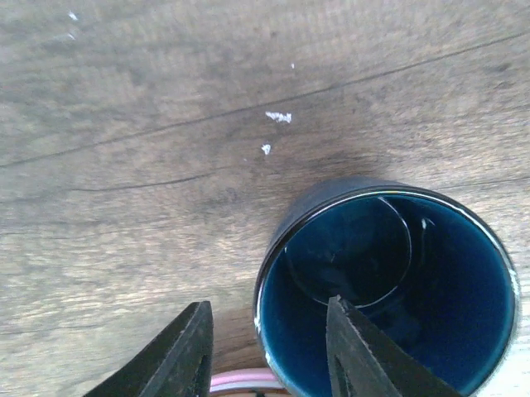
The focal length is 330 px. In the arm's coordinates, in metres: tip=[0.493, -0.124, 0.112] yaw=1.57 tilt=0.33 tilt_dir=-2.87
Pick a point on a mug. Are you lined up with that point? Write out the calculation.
Mug: pixel (392, 247)
Where the gripper would land: (275, 295)
Error right in the image ≈ 0.061 m
Error up in the image ≈ -0.003 m
Image right, in the arm's axes = (cos(yaw), sin(yaw)) = (cos(1.57), sin(1.57)) = (0.001, 1.000)
Image up, in the arm's axes = (-sin(yaw), cos(yaw)) = (-1.000, 0.001)
Move = error right × image right + error up × image up = 0.061 × (0.001, 1.000) + (-0.003) × (-1.000, 0.001) = (0.003, 0.061) m
Target = tip + move = (0.493, -0.124) + (0.003, 0.061) = (0.496, -0.063) m
Distance to move = √(0.003² + 0.061²) = 0.061 m
Lined up (within 0.02 m)? 0.061 ≥ 0.02, so no
